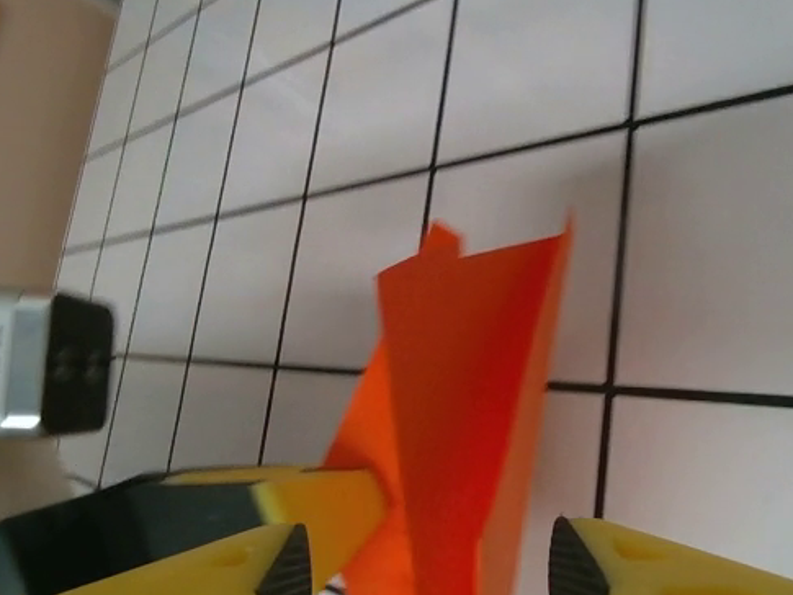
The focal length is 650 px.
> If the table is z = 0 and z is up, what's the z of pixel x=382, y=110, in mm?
approximately 0 mm
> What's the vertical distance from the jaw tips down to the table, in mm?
approximately 136 mm
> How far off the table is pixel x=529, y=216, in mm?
approximately 0 mm
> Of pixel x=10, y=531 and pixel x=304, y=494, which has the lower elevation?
pixel x=304, y=494
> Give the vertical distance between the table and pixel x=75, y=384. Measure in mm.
approximately 138 mm
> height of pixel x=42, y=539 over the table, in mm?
approximately 148 mm
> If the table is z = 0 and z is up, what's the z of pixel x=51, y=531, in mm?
approximately 146 mm
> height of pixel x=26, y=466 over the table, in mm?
approximately 142 mm
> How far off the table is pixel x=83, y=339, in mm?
approximately 137 mm
